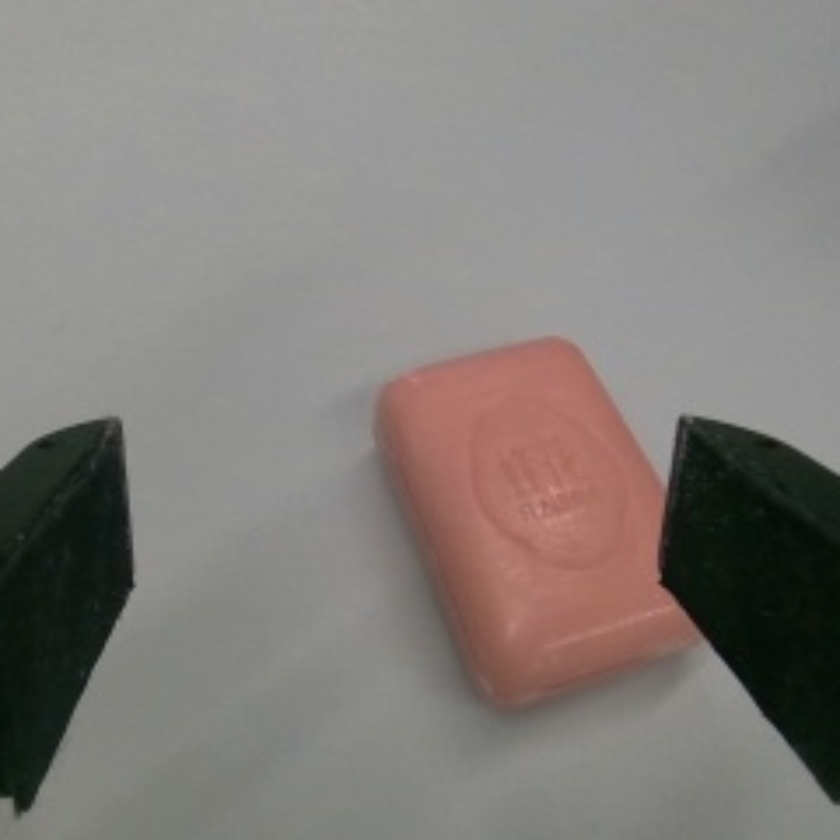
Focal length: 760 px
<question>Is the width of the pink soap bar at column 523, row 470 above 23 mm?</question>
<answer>yes</answer>
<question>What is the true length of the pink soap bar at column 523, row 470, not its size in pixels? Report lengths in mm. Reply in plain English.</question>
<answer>Taking its longest dimension, the pink soap bar at column 523, row 470 measures about 75 mm.</answer>
